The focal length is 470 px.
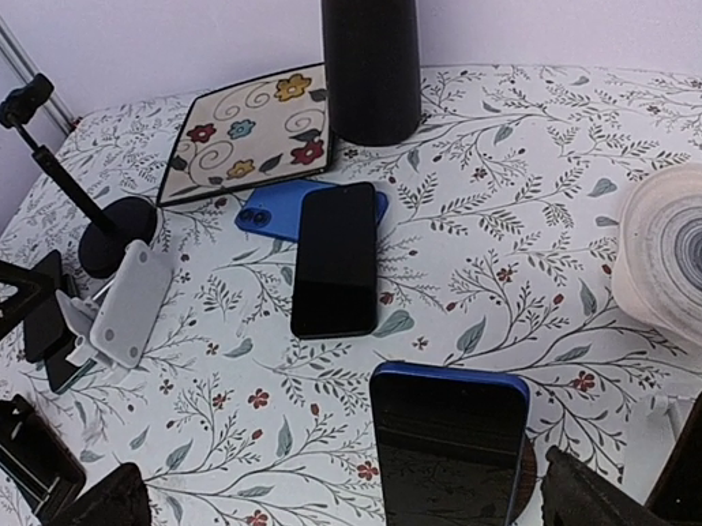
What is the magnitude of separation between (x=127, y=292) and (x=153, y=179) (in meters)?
0.23

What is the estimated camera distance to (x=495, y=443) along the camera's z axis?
0.624 ft

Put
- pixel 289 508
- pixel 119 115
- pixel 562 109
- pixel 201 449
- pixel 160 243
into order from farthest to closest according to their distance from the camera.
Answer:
pixel 119 115
pixel 160 243
pixel 562 109
pixel 201 449
pixel 289 508

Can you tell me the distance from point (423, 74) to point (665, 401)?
0.45 m

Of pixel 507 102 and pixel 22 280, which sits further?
pixel 507 102

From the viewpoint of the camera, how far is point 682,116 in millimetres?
396

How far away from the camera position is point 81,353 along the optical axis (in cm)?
34.3

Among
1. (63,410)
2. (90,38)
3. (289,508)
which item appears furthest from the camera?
(90,38)

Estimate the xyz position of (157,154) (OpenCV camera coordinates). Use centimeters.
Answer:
(-26.4, -14.8, 58.6)

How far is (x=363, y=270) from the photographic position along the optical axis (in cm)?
37.8

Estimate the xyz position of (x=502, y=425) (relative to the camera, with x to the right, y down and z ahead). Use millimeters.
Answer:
(65, 70, 185)

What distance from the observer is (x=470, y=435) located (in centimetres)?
19.3

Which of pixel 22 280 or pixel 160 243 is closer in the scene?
pixel 22 280

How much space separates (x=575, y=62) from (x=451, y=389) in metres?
0.47

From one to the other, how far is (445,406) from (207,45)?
58.7 cm

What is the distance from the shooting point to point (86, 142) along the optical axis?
0.68 m

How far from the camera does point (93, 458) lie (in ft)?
1.15

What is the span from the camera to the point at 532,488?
26.1 centimetres

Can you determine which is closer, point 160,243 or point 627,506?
point 627,506

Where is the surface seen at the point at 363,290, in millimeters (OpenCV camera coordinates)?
(10, 22, 369)

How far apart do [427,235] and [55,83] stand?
0.75m

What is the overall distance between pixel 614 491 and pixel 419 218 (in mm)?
347

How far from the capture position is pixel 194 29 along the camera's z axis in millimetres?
562
